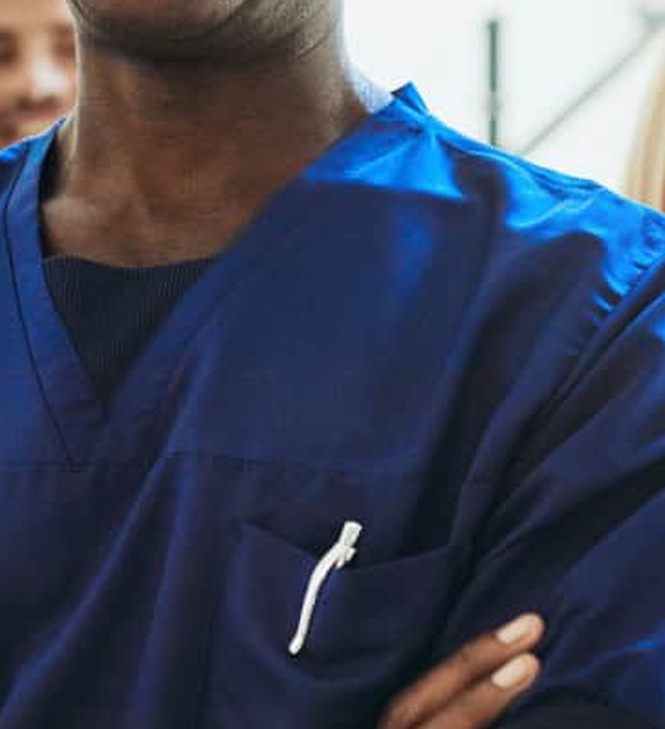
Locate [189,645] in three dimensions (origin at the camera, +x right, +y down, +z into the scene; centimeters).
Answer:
(-6, 12, 103)

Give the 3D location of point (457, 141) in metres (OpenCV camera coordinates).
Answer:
(0.06, -0.11, 1.18)

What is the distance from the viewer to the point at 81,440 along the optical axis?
3.56 ft

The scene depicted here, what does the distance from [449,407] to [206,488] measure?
0.37ft

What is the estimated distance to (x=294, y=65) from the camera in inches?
44.9

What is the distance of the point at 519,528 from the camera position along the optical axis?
101 cm

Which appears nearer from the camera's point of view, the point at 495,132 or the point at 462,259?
the point at 462,259

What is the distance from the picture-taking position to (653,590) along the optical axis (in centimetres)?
99

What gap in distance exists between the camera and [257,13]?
1.09m

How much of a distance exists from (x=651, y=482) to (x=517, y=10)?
343cm

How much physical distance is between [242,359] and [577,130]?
313 cm

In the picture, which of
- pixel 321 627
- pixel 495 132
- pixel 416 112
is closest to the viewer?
pixel 321 627

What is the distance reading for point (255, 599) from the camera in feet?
3.35

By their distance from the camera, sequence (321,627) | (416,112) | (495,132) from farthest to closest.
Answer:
1. (495,132)
2. (416,112)
3. (321,627)

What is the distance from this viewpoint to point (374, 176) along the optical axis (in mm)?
1135

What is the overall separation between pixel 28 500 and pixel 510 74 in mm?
3106

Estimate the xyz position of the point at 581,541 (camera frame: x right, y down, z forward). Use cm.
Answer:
(11, 8, 102)

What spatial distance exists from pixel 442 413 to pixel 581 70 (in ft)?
10.9

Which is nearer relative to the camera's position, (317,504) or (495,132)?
(317,504)

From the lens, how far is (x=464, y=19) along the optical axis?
4.35 m

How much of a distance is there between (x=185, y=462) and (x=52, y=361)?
0.10 meters

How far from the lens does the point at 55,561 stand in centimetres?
106

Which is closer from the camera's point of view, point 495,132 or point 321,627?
point 321,627
